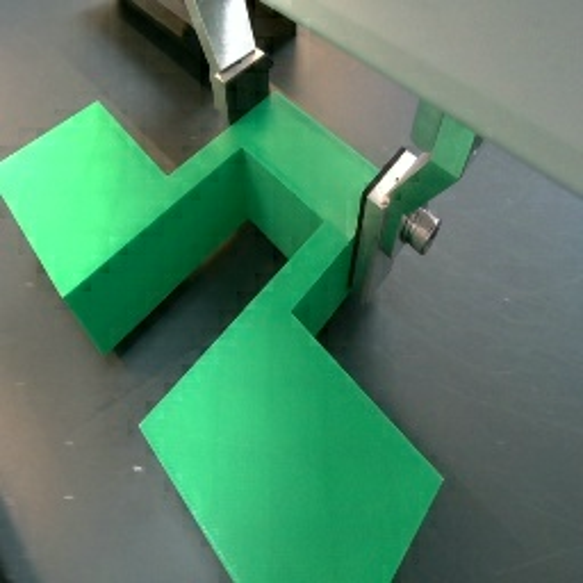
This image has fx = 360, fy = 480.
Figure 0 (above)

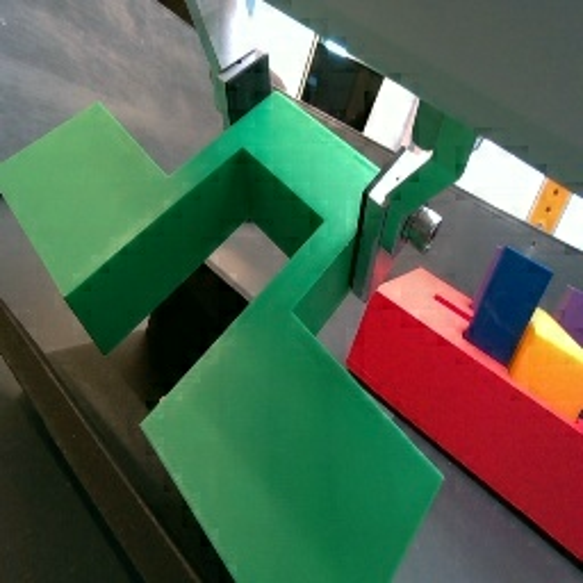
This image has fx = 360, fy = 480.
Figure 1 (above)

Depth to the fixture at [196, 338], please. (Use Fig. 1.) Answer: Somewhere near 170 millimetres.
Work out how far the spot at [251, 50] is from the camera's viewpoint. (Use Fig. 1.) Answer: The depth is 134 millimetres.
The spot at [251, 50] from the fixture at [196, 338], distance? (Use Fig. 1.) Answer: About 97 millimetres apart.
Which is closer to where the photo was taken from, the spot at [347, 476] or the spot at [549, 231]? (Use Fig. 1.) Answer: It's the spot at [347, 476].
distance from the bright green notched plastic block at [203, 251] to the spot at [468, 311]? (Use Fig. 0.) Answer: Looks like 116 millimetres.
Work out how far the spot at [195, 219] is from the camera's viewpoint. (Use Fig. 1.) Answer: Looks like 125 millimetres.
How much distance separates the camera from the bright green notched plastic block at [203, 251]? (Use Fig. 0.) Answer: About 162 millimetres.
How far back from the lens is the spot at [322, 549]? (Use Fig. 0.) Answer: 87 millimetres from the camera.
